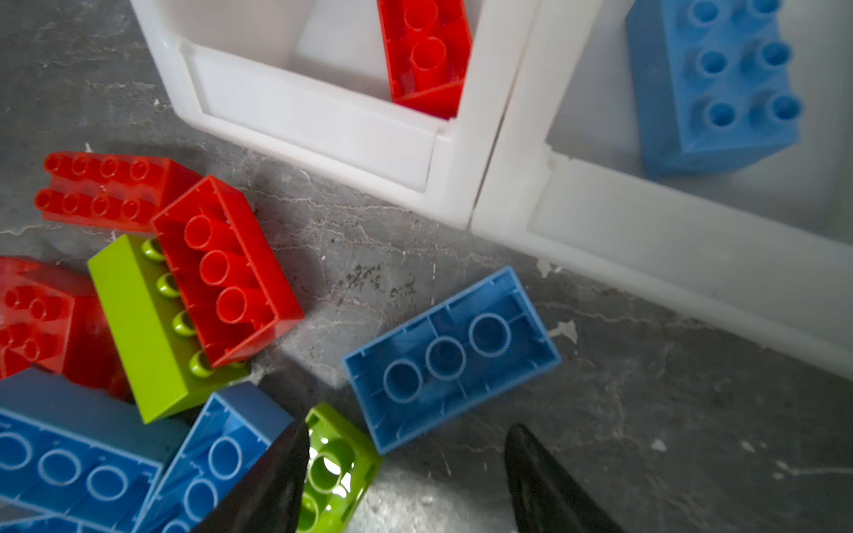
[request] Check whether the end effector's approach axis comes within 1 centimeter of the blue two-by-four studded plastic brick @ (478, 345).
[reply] no
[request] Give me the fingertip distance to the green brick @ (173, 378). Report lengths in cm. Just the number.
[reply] 8.1
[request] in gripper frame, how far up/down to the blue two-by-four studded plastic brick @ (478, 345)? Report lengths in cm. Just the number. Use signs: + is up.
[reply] 2.2
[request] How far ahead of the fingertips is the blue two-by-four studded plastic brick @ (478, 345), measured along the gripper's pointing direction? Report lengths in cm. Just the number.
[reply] 1.4
